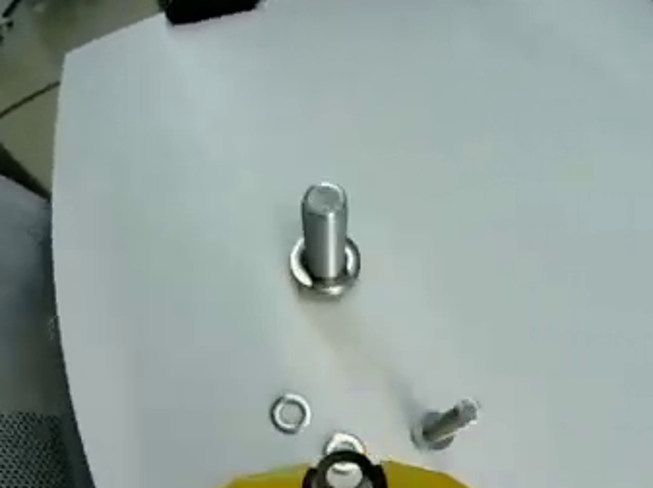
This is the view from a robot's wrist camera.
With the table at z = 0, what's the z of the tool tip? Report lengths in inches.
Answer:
2.3
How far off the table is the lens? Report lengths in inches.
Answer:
7.7
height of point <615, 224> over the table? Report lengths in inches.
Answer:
0.0
